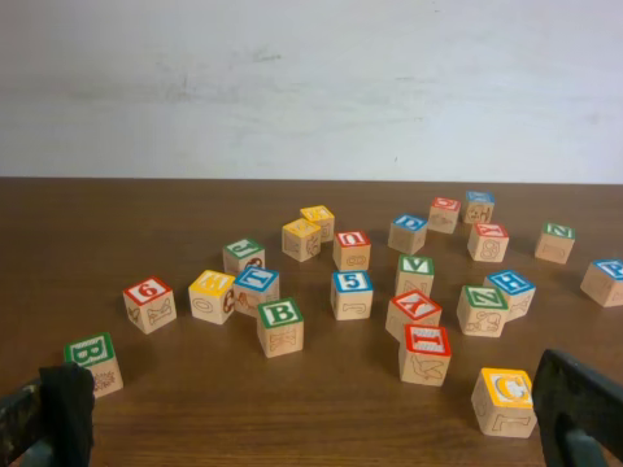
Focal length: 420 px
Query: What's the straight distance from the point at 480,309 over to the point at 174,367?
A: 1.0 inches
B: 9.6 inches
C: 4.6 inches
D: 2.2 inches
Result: B
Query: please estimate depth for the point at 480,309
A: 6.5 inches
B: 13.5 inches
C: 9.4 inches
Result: B
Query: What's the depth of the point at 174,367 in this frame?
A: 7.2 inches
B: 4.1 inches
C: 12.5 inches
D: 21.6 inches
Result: C
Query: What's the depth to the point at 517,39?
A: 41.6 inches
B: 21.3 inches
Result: B
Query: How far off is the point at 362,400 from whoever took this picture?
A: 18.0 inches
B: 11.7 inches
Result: B
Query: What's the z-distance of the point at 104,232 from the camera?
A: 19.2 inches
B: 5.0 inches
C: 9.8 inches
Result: A
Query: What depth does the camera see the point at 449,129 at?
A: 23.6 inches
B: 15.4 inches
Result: A
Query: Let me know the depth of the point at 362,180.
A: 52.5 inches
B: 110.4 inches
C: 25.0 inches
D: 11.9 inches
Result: C
